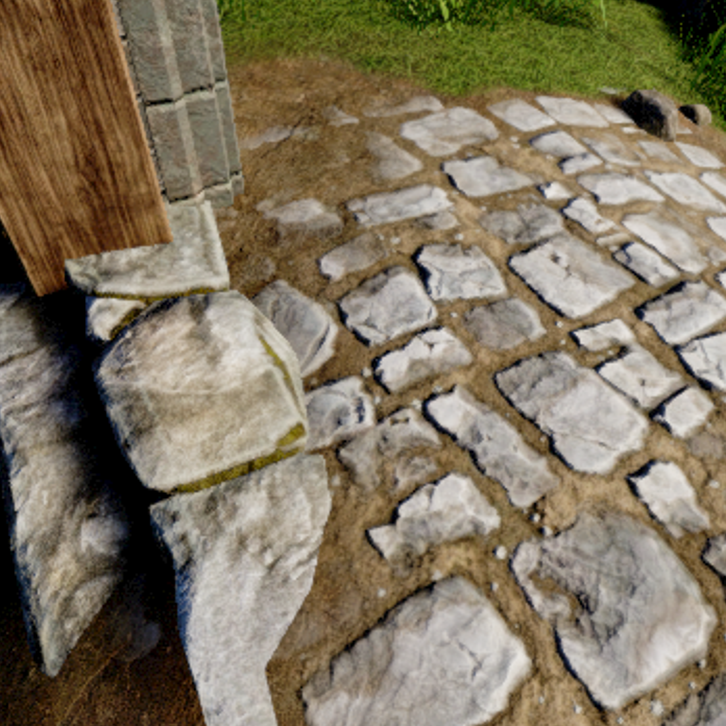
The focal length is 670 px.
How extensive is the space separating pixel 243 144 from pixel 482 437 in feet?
5.26

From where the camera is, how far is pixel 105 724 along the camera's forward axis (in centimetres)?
151

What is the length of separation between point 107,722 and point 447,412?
0.99m

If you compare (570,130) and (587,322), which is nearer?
(587,322)

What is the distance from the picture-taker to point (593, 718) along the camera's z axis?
1370mm

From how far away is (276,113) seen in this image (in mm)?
2811

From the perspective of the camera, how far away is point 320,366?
2029mm

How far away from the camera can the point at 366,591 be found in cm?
158

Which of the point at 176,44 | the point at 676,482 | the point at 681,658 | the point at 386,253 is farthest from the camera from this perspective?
the point at 386,253

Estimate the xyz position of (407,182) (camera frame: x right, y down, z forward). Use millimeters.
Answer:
(183, -702, 2514)

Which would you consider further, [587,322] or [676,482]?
[587,322]

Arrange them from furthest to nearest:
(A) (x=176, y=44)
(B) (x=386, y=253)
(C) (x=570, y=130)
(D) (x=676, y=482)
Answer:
(C) (x=570, y=130), (B) (x=386, y=253), (A) (x=176, y=44), (D) (x=676, y=482)

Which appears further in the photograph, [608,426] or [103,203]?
[103,203]

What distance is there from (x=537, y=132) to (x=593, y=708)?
2.25m

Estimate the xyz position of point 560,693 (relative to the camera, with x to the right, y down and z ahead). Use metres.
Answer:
(0.42, 0.67, 1.40)

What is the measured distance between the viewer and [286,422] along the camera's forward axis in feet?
6.16

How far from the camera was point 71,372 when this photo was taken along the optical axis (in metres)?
2.10

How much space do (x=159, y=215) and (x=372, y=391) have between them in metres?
0.87

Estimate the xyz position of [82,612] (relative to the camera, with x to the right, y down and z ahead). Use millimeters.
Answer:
(-624, 558, 1714)

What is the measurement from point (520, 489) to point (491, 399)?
0.91 ft

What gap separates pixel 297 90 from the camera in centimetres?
294

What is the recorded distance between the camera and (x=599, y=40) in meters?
3.70

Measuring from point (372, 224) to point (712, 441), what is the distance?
131cm
